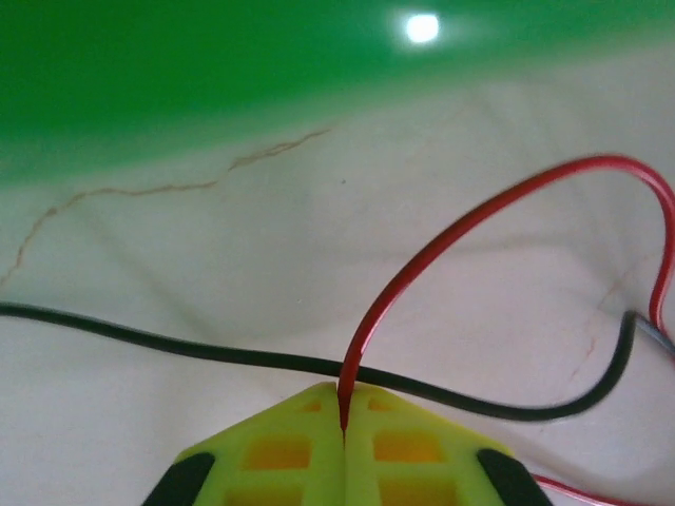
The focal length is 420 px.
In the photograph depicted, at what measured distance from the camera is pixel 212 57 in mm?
97

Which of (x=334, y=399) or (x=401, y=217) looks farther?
(x=401, y=217)

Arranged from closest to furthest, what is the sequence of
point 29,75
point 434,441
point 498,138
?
point 434,441, point 29,75, point 498,138

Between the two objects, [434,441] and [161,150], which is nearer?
[434,441]

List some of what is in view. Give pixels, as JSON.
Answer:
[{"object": "black cable", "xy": [158, 339]}, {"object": "red cable", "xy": [464, 221]}]

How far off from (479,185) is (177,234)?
3.19 inches

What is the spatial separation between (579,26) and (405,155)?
0.061m

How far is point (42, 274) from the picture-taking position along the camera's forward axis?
0.098m

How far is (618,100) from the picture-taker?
0.119m

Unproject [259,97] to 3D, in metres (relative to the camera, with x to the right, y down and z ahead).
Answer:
(-0.019, -0.038, 0.100)

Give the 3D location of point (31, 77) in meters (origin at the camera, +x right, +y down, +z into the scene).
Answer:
(-0.068, -0.039, 0.091)

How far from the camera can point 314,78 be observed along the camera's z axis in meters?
0.102

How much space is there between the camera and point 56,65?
0.091 m

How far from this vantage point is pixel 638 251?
12.9 cm

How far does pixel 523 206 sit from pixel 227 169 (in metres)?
0.083

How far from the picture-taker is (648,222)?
0.128 metres

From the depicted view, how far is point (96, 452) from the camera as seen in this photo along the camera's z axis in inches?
4.23
